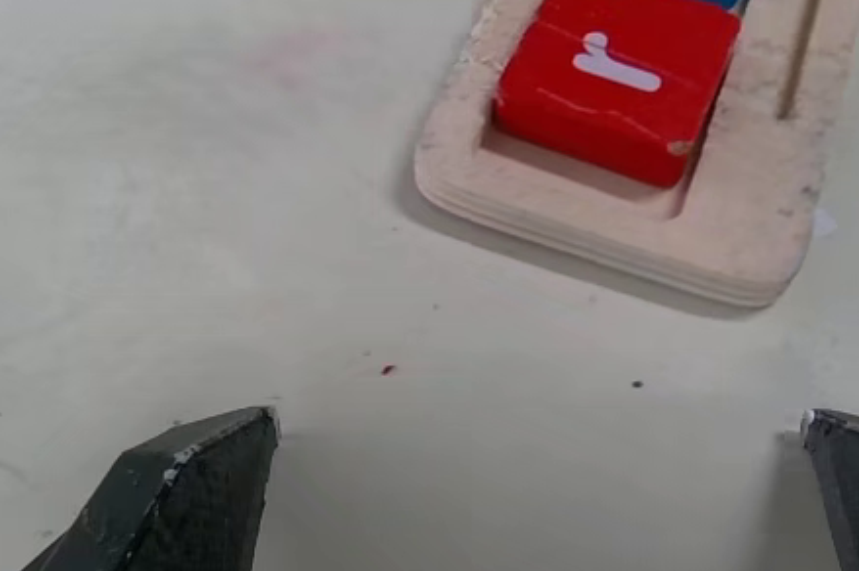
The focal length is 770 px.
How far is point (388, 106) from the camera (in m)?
0.135
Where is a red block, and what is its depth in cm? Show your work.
Position in the image: (613, 79)
Edge pixels: (524, 38), (712, 105)
Span in the image = √((712 − 524)² + (105 − 38)²) = 200 px
Actual span ≈ 3.1 cm
Distance from the camera = focal length × actual span / span in the image = 770 × 3.1 / 200 = 11.9 cm
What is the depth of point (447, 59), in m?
0.140
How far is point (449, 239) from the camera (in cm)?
12.4
